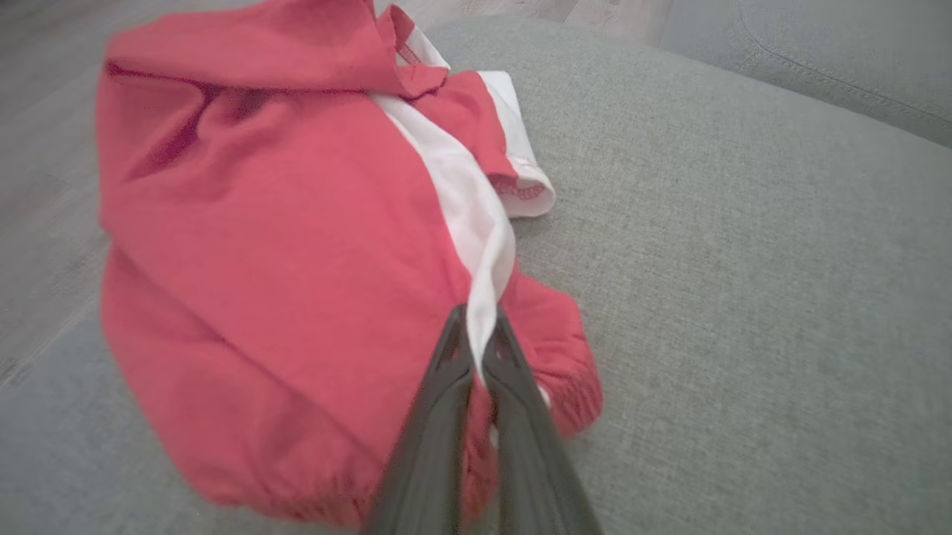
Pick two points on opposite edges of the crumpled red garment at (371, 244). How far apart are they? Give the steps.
Actual size ≈ 15.4 cm
Endpoints: (101, 309), (553, 201)
Size in the image = √((553 − 101)² + (309 − 201)²) = 465 px
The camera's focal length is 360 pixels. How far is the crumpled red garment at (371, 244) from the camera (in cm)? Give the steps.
Distance = focal length × actual size ÷ size in the image = 360 × 15.4 ÷ 465 = 11.9 cm
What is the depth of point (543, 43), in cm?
21.9
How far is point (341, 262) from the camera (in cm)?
11.1
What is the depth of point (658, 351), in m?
0.12
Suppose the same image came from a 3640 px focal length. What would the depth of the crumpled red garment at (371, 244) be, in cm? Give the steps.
Distance = focal length × actual size ÷ size in the image = 3640 × 15.4 ÷ 465 = 120.6 cm
